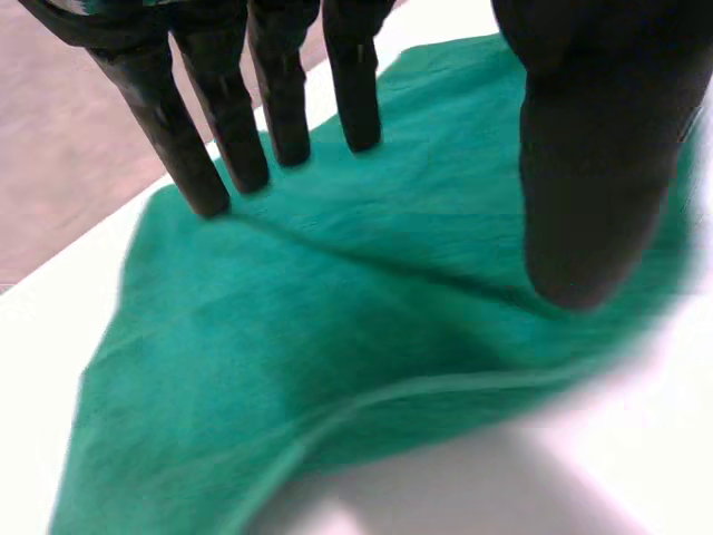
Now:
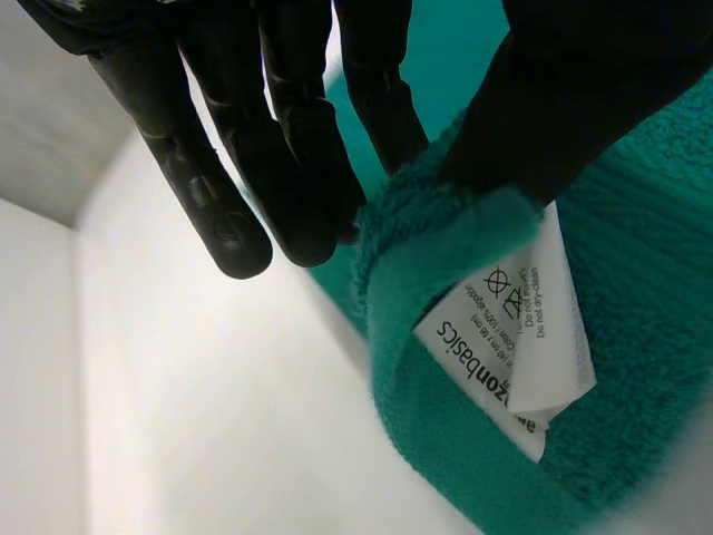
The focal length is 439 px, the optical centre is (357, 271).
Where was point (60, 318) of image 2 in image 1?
out of view
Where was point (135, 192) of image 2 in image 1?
out of view
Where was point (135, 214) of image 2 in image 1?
out of view
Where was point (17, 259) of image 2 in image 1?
out of view
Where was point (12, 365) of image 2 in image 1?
out of view
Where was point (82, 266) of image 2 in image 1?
out of view
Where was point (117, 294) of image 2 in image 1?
out of view
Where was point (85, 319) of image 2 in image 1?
out of view
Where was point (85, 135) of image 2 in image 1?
out of view
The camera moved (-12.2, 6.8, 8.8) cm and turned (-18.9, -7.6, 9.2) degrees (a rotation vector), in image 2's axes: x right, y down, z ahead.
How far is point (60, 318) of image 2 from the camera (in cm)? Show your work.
In image 1: out of view, so can't triangulate
Depth ≈ 45.4 cm
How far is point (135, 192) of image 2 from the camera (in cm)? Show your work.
In image 1: out of view, so can't triangulate
Depth ≈ 50.6 cm
